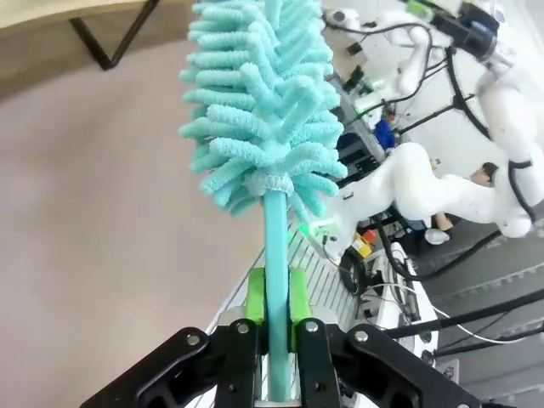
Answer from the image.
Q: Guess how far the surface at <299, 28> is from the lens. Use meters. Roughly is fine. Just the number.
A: 0.14
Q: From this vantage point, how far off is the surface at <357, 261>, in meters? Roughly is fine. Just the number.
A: 1.04
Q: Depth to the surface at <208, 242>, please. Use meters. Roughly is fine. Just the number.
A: 0.48
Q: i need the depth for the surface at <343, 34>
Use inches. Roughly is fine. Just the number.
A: 82
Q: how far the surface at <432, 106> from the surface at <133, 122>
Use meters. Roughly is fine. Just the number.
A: 2.58
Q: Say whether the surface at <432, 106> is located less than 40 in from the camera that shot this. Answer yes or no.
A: No
